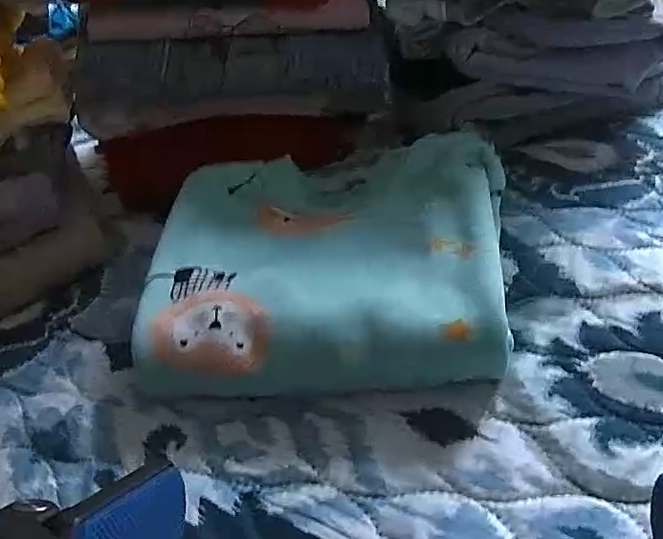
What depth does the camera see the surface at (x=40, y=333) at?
Its depth is about 0.459 m.

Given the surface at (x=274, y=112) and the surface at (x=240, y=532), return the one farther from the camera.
The surface at (x=274, y=112) is more distant.

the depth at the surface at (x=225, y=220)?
Close to 0.443 m.

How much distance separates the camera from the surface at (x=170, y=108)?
The depth is 0.511 m.

